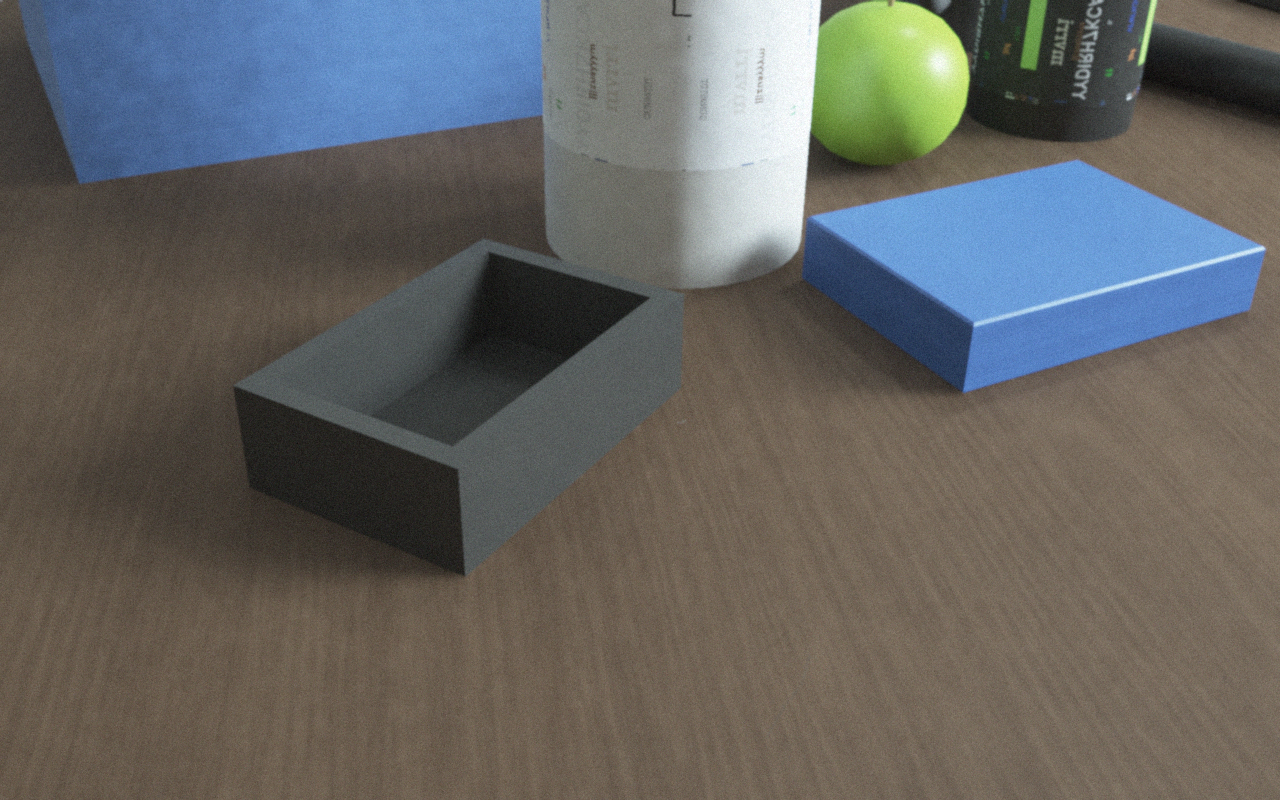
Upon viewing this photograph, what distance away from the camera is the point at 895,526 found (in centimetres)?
33.0

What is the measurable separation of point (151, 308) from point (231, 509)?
4.59 inches

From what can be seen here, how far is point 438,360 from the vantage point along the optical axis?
38.4cm

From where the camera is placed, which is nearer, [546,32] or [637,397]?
[637,397]

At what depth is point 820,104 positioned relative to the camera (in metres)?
0.509

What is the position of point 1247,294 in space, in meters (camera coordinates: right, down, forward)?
(0.188, -0.033, 0.425)

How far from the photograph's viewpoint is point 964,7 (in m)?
0.650

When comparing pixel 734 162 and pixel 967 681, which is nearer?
pixel 967 681

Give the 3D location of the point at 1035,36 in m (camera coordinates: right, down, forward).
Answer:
(0.156, -0.143, 0.540)

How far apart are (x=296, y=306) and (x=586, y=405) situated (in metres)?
0.130

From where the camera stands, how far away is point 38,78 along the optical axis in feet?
1.997

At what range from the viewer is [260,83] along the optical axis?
518 millimetres

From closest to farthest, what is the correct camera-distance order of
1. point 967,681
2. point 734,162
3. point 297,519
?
point 967,681, point 297,519, point 734,162

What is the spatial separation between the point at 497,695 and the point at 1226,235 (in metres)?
0.280

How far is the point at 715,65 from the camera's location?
40.1 centimetres

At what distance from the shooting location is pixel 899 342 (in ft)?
1.327

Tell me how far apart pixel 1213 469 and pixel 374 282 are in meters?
0.254

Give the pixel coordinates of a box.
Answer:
(1027, 271)
